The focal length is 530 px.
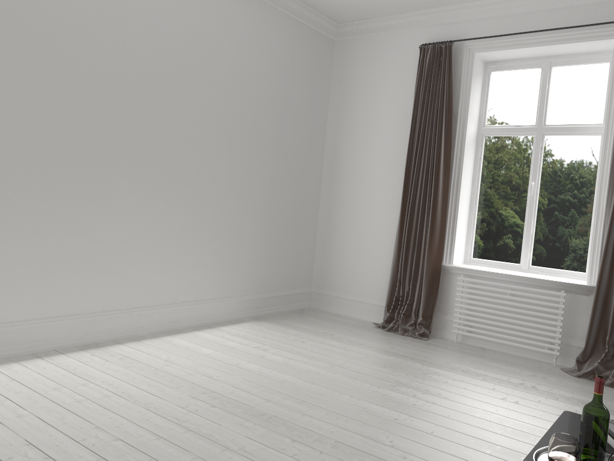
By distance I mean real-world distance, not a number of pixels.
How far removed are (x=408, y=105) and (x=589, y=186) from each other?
5.79ft

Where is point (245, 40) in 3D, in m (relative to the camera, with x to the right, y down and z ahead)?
(-0.54, -1.66, 4.64)

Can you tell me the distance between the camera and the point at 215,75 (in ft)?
14.5

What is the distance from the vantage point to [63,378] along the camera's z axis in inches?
118

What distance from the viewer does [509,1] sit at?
180 inches

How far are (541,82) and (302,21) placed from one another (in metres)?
2.31

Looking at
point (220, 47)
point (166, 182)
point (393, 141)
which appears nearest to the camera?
point (166, 182)

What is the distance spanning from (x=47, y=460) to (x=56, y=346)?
1.55 m

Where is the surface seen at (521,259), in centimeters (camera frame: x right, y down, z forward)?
(195, 26, 483)

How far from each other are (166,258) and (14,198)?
4.10 ft

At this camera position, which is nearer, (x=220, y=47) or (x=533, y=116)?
(x=220, y=47)

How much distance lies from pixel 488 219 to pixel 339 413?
114 inches

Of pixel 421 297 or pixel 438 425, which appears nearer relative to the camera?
pixel 438 425

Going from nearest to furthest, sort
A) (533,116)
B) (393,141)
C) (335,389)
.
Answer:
(335,389), (533,116), (393,141)

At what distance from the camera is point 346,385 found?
10.9 feet

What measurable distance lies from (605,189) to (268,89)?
297 centimetres

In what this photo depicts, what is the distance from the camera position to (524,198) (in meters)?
4.84

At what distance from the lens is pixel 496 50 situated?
15.4 ft

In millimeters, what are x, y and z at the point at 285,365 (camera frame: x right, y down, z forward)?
(-149, 918, 3612)

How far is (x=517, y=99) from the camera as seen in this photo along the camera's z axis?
4902mm

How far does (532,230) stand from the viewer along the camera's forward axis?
4.78 meters

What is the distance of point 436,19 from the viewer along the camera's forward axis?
4.99 metres

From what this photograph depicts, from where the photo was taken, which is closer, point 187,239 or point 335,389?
point 335,389
